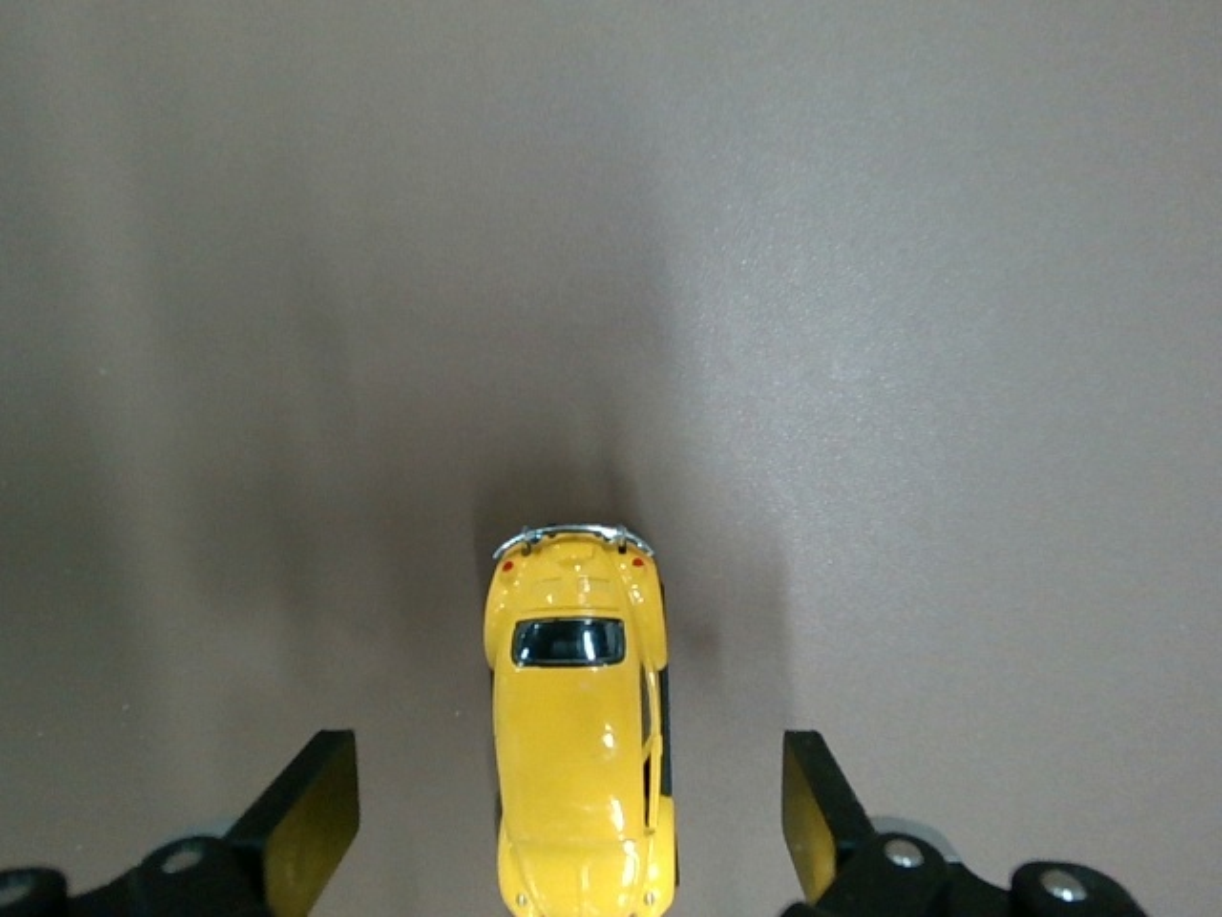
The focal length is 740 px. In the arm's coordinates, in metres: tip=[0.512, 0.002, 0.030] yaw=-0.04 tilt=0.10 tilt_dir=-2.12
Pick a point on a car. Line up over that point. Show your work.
Car: at (577, 734)
Going straight down, the gripper lands at: (572, 739)
Error right in the image ≈ 0.001 m
Error up in the image ≈ 0.001 m
Image right, in the arm's axes = (cos(yaw), sin(yaw)) = (cos(-0.04), sin(-0.04)) = (0.999, -0.040)
Image up, in the arm's axes = (-sin(yaw), cos(yaw)) = (0.040, 0.999)
Move = error right * image right + error up * image up = 0.001 * (0.999, -0.040) + 0.001 * (0.040, 0.999) = (0.001, 0.001) m
Goal = tip + move = (0.512, 0.002) + (0.001, 0.001) = (0.513, 0.003) m
Length of the move = sqrt(0.001^2 + 0.001^2) = 0.001 m
Already lined up (within 0.02 m)? 0.001 < 0.02, so yes
